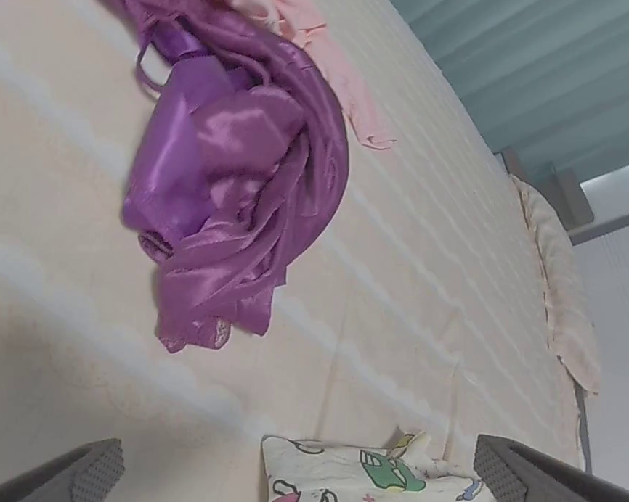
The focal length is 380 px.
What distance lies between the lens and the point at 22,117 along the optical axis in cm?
14.4

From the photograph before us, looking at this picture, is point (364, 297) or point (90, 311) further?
point (364, 297)

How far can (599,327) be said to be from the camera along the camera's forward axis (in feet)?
3.824

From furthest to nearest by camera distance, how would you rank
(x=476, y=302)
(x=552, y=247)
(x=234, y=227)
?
(x=552, y=247) > (x=476, y=302) > (x=234, y=227)

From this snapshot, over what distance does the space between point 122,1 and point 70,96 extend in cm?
8.3

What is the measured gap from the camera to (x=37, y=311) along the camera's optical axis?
0.126 m

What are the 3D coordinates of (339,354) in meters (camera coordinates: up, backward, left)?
(-0.072, -0.258, -0.018)

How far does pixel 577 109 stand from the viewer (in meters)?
1.354

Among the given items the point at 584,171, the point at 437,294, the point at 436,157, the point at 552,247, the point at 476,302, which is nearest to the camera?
the point at 437,294

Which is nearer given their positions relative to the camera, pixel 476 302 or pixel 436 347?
pixel 436 347

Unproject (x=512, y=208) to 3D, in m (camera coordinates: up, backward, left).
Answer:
(0.135, -1.105, -0.620)

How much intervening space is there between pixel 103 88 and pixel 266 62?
0.330 feet

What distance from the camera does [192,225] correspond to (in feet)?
0.552

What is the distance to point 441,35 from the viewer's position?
1248 mm

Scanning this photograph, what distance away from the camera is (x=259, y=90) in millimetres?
193

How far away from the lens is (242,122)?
0.179 meters

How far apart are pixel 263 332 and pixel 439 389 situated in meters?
0.238

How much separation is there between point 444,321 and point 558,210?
148.7 cm

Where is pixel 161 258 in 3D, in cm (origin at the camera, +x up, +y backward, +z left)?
(-0.4, -17.6, 7.5)

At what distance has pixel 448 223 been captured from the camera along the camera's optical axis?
538 millimetres

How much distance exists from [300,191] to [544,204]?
1349mm

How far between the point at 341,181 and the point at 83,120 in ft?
0.571

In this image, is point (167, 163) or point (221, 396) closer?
point (167, 163)
